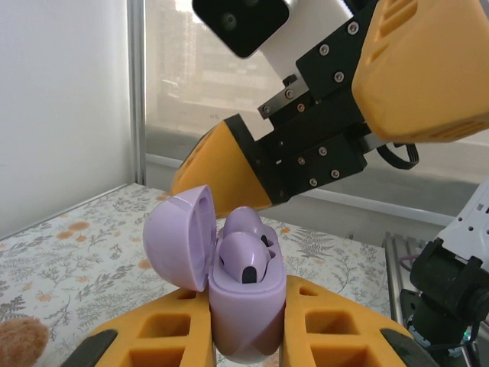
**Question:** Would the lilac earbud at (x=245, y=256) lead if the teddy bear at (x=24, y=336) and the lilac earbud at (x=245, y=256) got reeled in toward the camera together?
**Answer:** Yes.

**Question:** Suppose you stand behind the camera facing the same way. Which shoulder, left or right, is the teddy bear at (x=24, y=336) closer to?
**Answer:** Left.

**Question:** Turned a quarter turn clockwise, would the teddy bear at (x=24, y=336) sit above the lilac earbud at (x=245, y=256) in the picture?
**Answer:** Yes.

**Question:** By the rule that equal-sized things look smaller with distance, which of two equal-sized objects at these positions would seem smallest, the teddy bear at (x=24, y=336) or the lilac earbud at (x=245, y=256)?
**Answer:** The teddy bear.

